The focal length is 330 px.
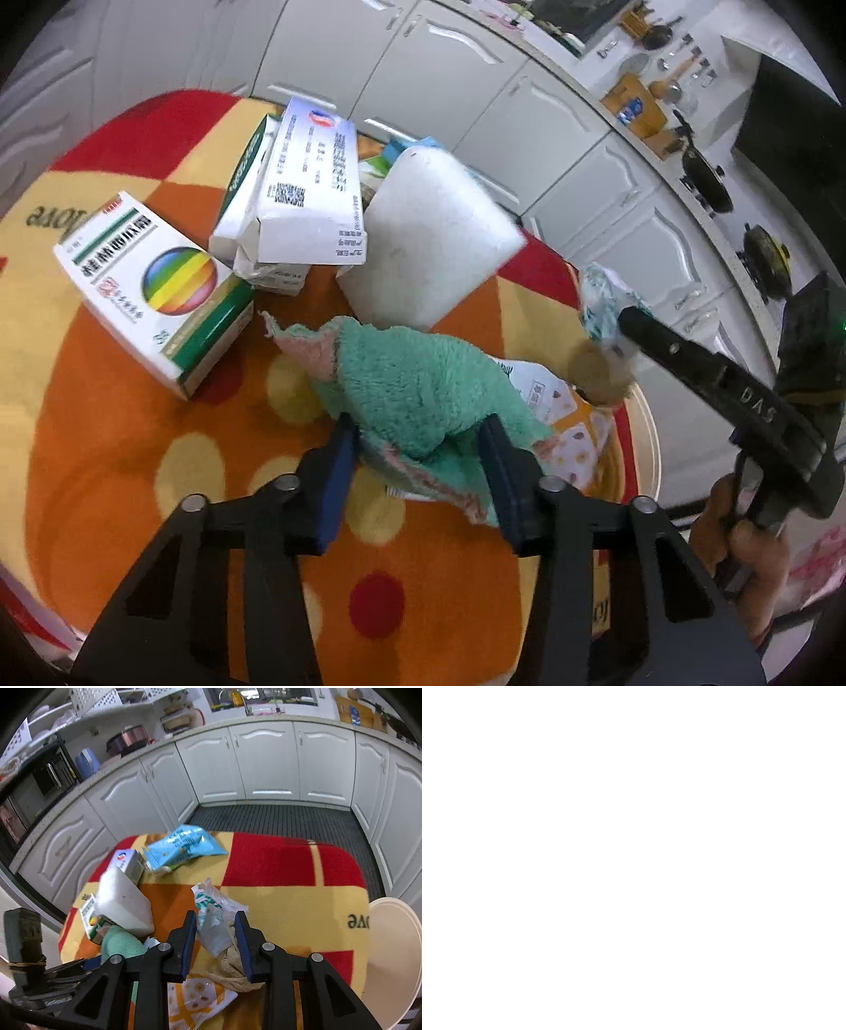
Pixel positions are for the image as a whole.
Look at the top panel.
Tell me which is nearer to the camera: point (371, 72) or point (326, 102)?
point (371, 72)

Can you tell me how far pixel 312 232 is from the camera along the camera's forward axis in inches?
4.41

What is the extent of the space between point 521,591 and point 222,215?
24.8cm

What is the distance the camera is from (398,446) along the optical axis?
0.360ft

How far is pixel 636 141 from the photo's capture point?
828mm

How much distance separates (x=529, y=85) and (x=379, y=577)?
1.40m

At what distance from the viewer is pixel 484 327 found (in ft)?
0.72

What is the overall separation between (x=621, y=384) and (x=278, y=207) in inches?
8.15

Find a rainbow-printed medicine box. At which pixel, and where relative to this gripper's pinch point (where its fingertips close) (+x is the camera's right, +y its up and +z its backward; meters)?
(153, 295), offset (-0.103, 0.054, 0.035)

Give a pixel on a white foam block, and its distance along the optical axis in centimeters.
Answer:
(434, 232), 12.0 centimeters

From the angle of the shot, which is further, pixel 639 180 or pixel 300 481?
pixel 639 180

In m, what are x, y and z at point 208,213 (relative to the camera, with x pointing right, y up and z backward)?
(-0.124, 0.078, -0.152)

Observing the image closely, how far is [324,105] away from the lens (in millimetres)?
1015

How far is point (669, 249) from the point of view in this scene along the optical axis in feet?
2.29

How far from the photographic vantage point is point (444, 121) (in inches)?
42.37

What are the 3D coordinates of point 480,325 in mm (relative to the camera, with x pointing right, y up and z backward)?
(42, 14, -219)

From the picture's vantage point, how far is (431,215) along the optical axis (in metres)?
0.12

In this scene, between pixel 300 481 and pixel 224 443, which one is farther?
pixel 224 443

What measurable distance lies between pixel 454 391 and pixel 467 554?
95 millimetres

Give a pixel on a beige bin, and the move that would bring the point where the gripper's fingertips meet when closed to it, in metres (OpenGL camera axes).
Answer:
[647, 422], offset (0.407, -0.102, -0.332)
